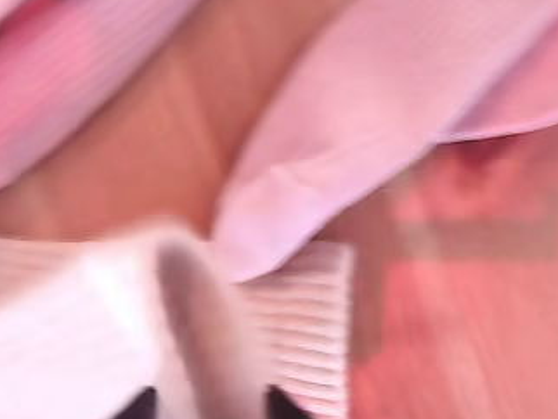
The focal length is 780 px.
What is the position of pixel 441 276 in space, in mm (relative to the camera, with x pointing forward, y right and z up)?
(214, 43, -18)

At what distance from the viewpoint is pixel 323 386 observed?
195 millimetres

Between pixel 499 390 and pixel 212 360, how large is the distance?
0.262 feet

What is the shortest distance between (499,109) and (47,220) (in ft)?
0.384

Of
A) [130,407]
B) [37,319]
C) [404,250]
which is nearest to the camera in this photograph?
[130,407]

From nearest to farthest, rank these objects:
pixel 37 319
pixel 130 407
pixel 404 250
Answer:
pixel 130 407
pixel 37 319
pixel 404 250

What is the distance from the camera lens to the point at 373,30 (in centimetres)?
19.6

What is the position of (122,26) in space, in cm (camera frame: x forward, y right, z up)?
(18.6, -3.7, 4.3)

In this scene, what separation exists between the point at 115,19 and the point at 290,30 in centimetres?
4.6

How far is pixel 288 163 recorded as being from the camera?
0.594ft

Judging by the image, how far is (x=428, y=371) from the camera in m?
0.216

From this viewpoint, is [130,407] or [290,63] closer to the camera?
[130,407]

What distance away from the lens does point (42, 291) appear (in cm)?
18.7

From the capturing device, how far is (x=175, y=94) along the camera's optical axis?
0.203 metres

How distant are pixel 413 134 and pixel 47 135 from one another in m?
0.088

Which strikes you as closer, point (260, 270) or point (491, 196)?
point (260, 270)

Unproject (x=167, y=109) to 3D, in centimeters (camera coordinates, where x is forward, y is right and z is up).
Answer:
(20.3, -2.9, 2.6)

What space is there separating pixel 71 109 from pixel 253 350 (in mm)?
75

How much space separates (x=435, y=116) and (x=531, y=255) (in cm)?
5.4

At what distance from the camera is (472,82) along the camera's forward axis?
190 mm

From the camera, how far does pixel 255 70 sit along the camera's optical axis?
204mm

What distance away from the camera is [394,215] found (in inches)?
8.30
